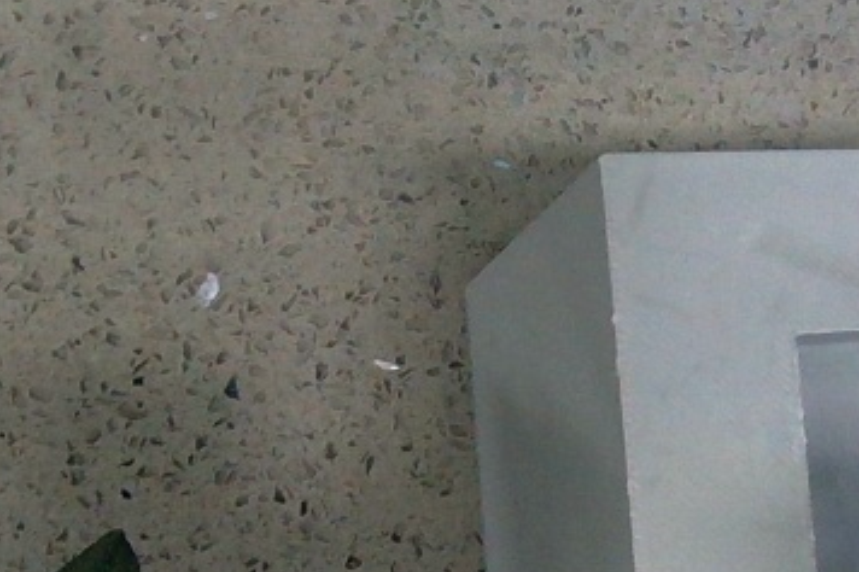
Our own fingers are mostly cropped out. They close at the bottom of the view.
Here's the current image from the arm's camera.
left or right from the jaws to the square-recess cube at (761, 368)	Right.
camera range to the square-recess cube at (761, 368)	10 centimeters.
